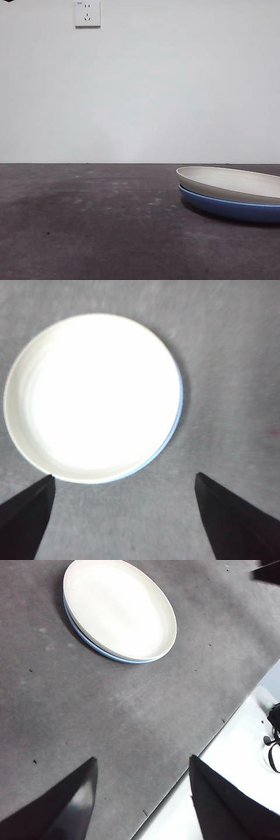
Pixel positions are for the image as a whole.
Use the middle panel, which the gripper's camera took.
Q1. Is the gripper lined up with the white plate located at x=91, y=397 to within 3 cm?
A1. no

